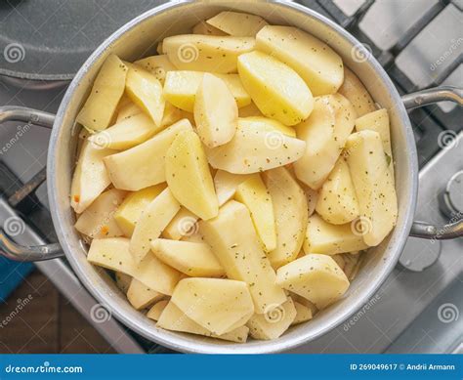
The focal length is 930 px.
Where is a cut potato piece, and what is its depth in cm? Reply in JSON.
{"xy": [371, 187], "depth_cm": 59.7}
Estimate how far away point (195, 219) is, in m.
0.60
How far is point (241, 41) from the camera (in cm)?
60.9
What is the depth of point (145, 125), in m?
0.60
